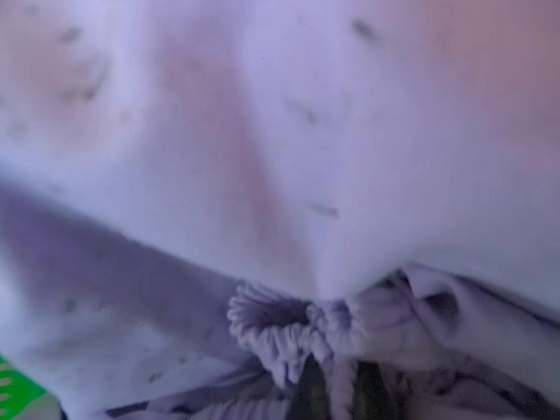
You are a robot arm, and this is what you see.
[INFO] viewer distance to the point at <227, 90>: 5 centimetres
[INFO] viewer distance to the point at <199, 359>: 11 centimetres
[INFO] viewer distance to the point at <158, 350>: 11 centimetres
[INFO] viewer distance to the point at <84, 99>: 6 centimetres
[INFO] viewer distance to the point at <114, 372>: 11 centimetres
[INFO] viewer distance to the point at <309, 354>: 9 centimetres
